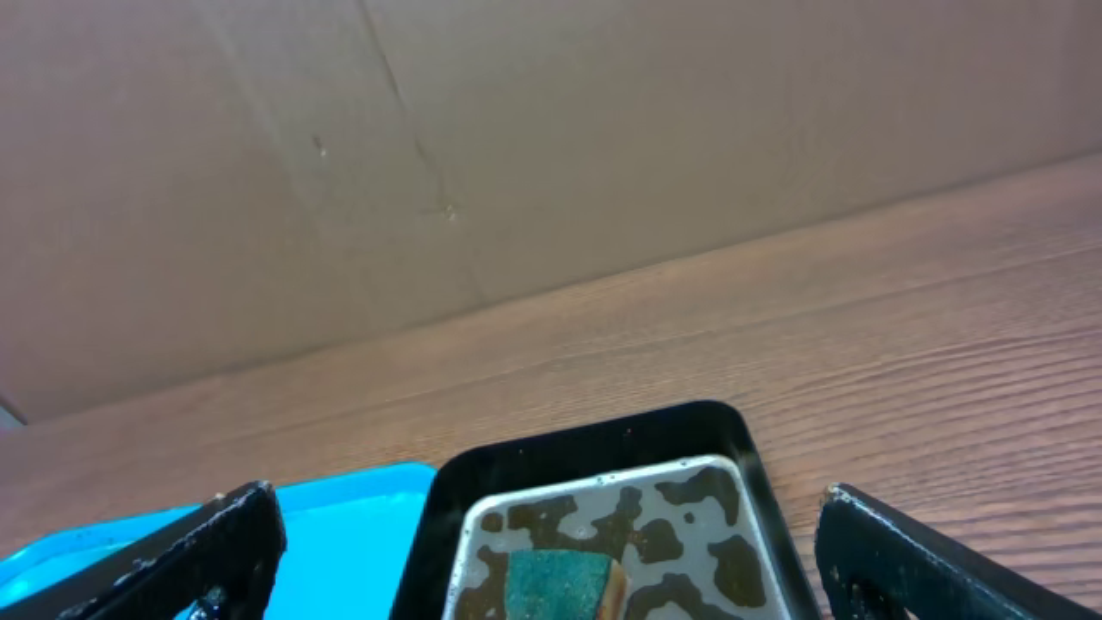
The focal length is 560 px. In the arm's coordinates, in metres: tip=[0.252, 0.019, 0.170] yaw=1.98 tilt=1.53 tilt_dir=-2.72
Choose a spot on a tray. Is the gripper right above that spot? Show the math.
Tray: at (691, 436)
Where the gripper would land: below the picture
Gap right in the picture ≈ 0.038 m
Gap up in the picture ≈ 0.190 m
Picture right, in the arm's axes = (cos(yaw), sin(yaw)) = (cos(1.98), sin(1.98)) = (-0.398, 0.917)
Picture up, in the arm's axes = (-sin(yaw), cos(yaw)) = (-0.917, -0.398)
Move = gap right × picture right + gap up × picture up = 0.038 × (-0.398, 0.917) + 0.190 × (-0.917, -0.398) = (-0.189, -0.041) m
Target = tip + move = (0.252, 0.019) + (-0.189, -0.041) = (0.063, -0.022) m
Distance to move = √((-0.189)² + (-0.041)²) = 0.193 m
Lined up (within 0.02 m)? 0.193 ≥ 0.02, so no
